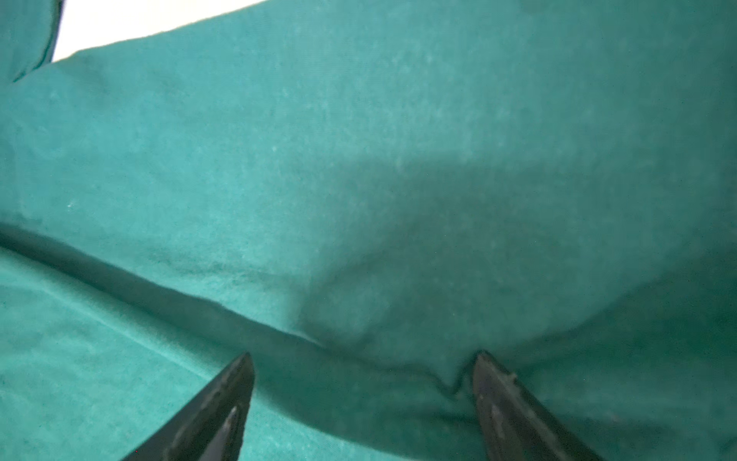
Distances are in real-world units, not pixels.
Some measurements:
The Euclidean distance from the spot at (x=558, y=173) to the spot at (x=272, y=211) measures 0.115m.
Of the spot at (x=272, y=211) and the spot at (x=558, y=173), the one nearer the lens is the spot at (x=558, y=173).
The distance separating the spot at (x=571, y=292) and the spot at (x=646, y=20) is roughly 0.086m.
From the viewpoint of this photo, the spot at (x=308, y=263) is 0.117m away.
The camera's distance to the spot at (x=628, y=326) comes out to 0.088m.
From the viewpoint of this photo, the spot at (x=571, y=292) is 0.091m away.
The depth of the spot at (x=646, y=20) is 0.083m.
